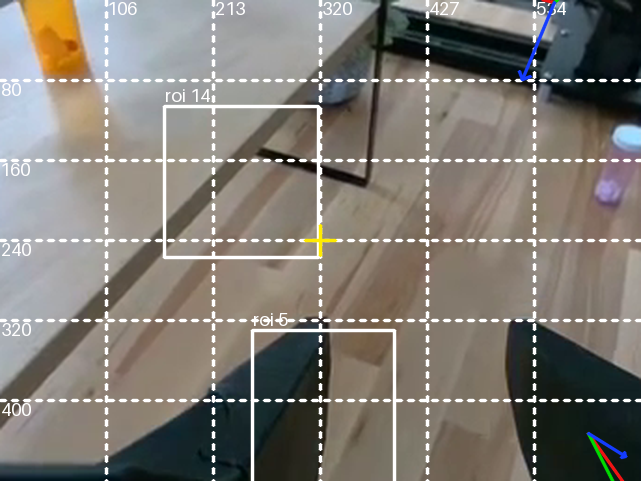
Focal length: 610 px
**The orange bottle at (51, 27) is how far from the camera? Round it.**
12in

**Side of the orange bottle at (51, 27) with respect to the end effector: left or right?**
Left

